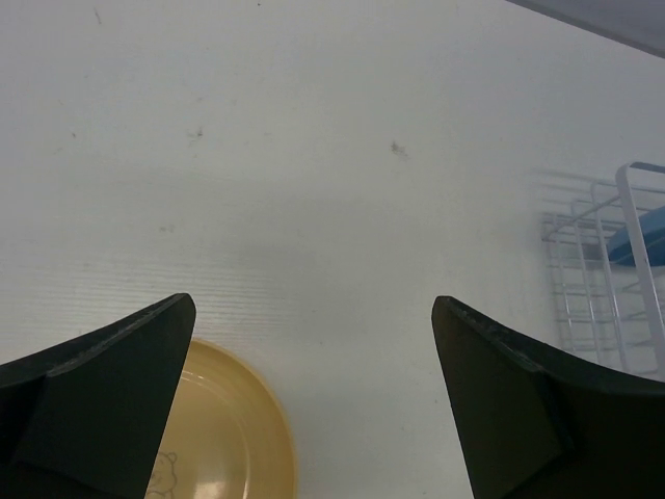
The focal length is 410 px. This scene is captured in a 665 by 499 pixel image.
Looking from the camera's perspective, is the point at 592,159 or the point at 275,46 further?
the point at 592,159

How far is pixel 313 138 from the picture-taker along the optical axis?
0.38 meters

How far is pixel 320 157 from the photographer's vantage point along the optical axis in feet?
1.25

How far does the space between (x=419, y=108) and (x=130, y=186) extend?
0.977 feet

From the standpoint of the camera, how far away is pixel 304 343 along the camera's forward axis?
33.3cm

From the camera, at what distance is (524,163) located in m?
0.47

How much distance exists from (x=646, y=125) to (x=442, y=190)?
379mm

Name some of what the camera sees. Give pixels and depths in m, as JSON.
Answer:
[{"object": "blue plate", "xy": [654, 237], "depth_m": 0.397}]

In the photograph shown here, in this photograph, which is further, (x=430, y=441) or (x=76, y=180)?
(x=430, y=441)

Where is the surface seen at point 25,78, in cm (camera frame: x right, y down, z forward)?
(-23.6, -13.8, 31.3)

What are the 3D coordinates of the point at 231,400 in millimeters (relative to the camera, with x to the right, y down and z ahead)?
(-71, 106, 296)

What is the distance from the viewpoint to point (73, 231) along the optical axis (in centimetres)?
29.7

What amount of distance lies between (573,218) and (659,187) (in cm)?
19.2

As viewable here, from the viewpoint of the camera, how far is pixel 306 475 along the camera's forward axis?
30.8 centimetres

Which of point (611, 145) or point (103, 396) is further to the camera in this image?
point (611, 145)

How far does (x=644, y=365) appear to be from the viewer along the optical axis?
448 millimetres

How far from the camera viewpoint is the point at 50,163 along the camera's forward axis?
0.995 feet

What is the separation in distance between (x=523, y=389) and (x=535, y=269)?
15.55 inches
